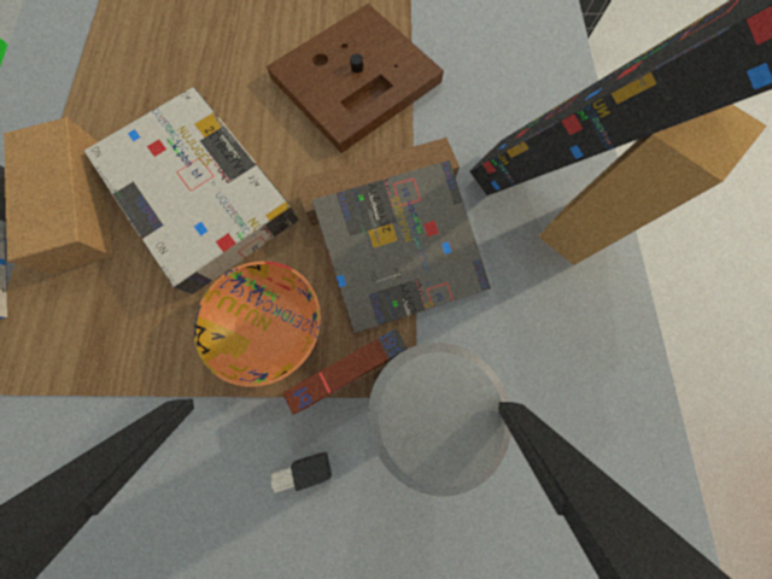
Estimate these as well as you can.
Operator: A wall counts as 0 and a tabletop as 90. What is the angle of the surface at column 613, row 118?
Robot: About 0°.
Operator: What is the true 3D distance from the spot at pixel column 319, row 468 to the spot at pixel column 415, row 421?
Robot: About 14.3cm.
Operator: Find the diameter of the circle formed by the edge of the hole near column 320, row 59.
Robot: About 1.6cm.
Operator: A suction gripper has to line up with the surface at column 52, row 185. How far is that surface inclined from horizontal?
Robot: About 0°.
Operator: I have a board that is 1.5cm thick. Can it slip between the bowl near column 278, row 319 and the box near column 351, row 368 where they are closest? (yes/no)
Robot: No.
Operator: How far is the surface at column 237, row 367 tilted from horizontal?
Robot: About 50°.
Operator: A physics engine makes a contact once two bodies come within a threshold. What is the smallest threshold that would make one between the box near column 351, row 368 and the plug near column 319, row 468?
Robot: About 3.2cm.
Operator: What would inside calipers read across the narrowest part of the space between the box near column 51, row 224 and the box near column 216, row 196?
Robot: About 0.5cm.
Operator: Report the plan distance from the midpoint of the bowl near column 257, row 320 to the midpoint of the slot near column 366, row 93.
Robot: About 22.9cm.
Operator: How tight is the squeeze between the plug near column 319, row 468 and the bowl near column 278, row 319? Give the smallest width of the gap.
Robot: About 5.9cm.
